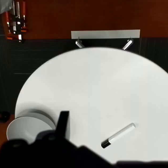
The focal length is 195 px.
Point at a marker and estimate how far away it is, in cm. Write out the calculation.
Pixel: (118, 135)
Endpoints: (101, 146), (135, 124)
Size in pixels = sqrt((135 - 101)**2 + (146 - 124)**2) = 40 px
Actual size ~ 14.0 cm
Depth = focal length * actual size / size in pixels = 195 * 14.0 / 40 = 68.2 cm
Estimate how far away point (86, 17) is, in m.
1.255
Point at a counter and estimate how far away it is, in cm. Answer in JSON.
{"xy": [99, 80], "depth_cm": 59.8}
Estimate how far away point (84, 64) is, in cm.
57.9
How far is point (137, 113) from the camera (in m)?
0.639
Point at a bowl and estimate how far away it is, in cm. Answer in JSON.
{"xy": [27, 127], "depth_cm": 64.1}
